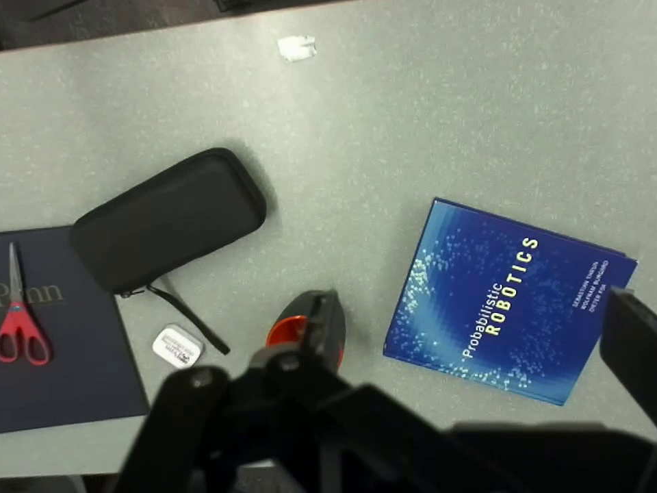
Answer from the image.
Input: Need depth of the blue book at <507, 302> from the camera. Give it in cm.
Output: 56.8 cm
